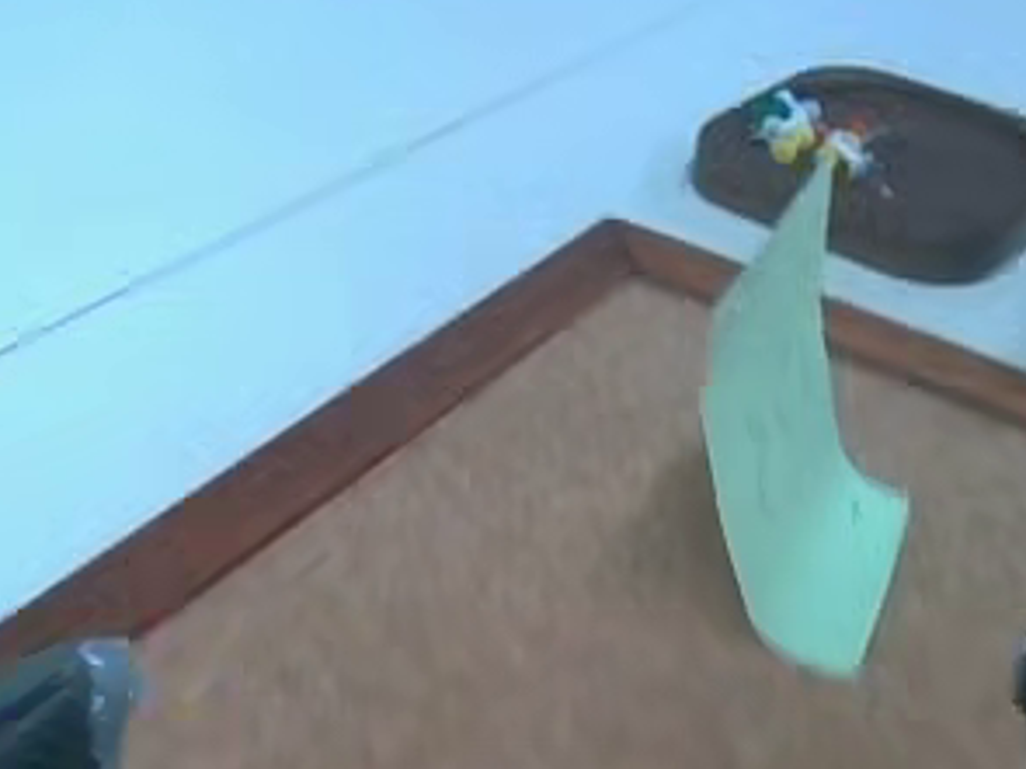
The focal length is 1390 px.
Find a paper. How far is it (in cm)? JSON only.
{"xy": [815, 527], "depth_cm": 24.2}
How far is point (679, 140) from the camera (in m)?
0.414
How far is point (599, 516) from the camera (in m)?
0.247
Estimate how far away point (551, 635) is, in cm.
22.3
